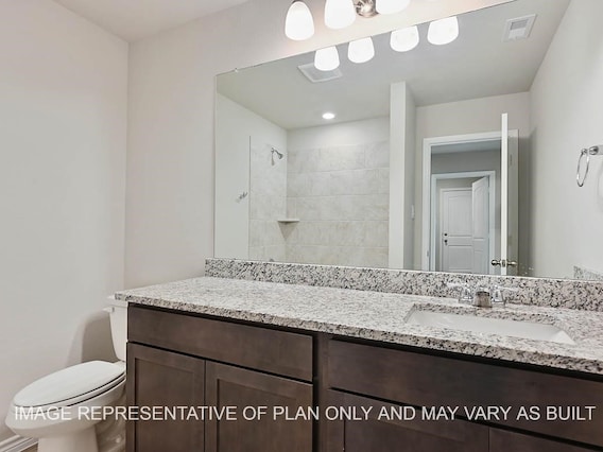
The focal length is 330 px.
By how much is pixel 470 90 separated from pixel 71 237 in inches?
87.2

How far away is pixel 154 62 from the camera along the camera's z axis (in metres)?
2.15

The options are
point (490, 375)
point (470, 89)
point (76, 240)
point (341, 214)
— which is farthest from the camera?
point (76, 240)

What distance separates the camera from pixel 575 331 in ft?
2.98

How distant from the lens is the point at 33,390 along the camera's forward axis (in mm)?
1451

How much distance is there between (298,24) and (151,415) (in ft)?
5.83

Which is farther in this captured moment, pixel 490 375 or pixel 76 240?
pixel 76 240

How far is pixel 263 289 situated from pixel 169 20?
1.70 meters

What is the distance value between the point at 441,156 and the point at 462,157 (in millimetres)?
82

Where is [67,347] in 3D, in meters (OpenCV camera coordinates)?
(-1.36, 0.71, 1.95)

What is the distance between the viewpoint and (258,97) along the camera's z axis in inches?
72.1

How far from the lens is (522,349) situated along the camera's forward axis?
29.7 inches

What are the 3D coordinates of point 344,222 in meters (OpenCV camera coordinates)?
(0.21, -0.02, 1.62)

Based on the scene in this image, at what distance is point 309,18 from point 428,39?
0.54 m

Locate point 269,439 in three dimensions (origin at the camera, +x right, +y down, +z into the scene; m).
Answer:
(-0.10, 0.68, 1.06)

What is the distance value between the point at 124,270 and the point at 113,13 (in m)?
1.57

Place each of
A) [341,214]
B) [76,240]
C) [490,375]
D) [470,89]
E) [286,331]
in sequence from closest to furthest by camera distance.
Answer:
[490,375] → [286,331] → [470,89] → [341,214] → [76,240]

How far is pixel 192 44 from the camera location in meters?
2.00

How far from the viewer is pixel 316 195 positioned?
169 centimetres

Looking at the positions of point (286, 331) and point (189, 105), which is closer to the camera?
point (286, 331)

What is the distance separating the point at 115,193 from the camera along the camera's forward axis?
221cm

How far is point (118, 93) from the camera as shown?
7.26ft
